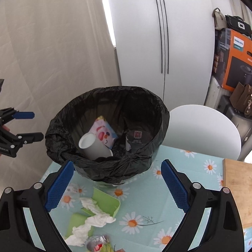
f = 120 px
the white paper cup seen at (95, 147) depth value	283 mm
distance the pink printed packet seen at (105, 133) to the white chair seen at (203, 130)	375 mm
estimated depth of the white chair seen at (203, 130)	406 mm
